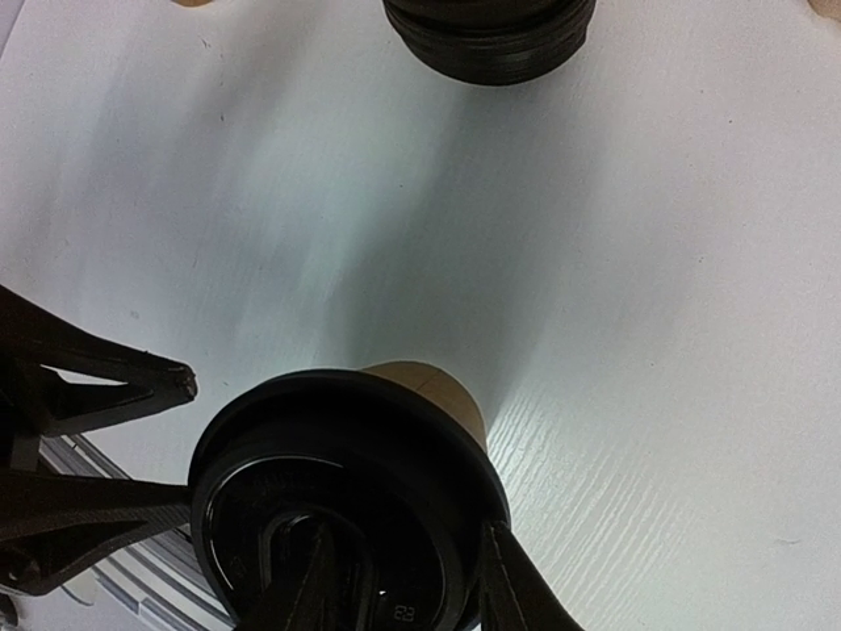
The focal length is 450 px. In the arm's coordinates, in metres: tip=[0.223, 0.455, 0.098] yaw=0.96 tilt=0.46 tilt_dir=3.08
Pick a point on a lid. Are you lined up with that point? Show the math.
Lid: at (348, 460)
Where the gripper would land: (408, 546)
Gap right in the image ≈ -0.011 m
Gap up in the image ≈ 0.023 m
Image right, in the arm's axes = (cos(yaw), sin(yaw)) = (cos(0.96), sin(0.96)) = (0.574, 0.819)
Image up, in the arm's axes = (-sin(yaw), cos(yaw)) = (-0.819, 0.574)
Move = gap right · image right + gap up · image up = -0.011 · (0.574, 0.819) + 0.023 · (-0.819, 0.574) = (-0.025, 0.004) m
Goal = tip + move = (0.223, 0.455) + (-0.025, 0.004) = (0.198, 0.459) m
Length of the move = √((-0.025)² + 0.004²) = 0.025 m
Lined up (within 0.02 m)? 0.025 ≥ 0.02, so no
